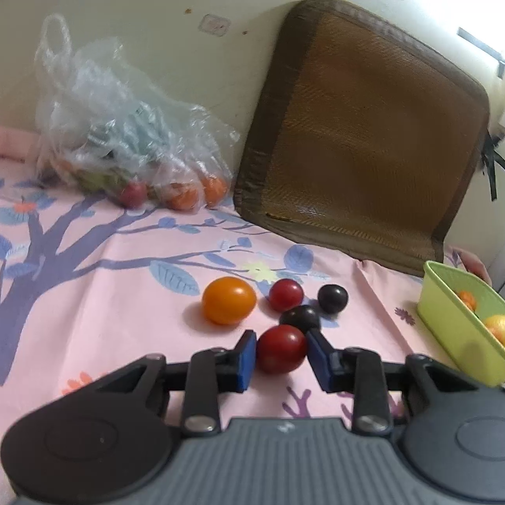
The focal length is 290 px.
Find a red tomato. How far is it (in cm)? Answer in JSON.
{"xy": [281, 349], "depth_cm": 14.6}
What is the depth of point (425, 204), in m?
0.439
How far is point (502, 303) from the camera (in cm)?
32.8
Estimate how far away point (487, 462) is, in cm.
3.6
